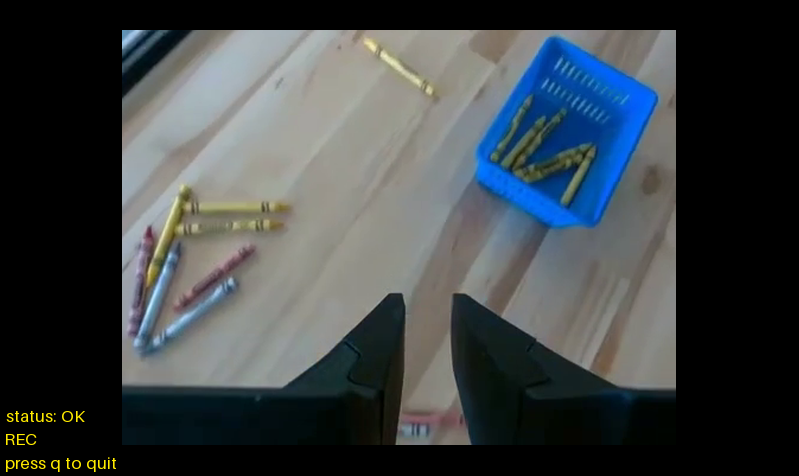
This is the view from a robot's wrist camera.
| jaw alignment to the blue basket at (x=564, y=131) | Right: 162 millimeters, up: 33 millimeters |
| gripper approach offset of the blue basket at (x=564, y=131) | 310 millimeters |
